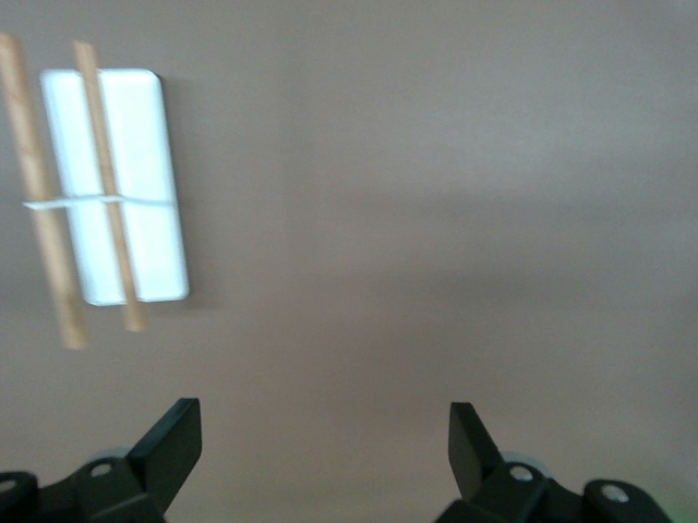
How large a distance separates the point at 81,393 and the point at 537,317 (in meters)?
0.576

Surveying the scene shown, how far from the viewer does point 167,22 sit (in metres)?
0.421

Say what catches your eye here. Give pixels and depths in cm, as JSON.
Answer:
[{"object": "rack", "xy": [109, 186], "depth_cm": 35.4}]

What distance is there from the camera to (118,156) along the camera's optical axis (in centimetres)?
43.4

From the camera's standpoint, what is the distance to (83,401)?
0.496 metres

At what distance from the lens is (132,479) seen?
0.106 meters

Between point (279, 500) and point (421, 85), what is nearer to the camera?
point (421, 85)

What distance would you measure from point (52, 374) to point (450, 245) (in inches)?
19.38

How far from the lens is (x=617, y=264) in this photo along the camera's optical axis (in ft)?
1.847

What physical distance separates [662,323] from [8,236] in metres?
0.829

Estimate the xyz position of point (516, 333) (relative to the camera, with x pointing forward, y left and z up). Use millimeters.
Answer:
(563, -219, -91)

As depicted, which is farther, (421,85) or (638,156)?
(638,156)

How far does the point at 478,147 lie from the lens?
0.498 metres

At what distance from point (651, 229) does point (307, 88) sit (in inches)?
18.96

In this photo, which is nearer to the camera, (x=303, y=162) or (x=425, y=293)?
(x=303, y=162)

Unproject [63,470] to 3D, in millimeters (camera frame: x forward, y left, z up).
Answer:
(511, 352, -249)

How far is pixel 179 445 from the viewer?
13.5cm

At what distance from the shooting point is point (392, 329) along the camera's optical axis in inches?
21.03
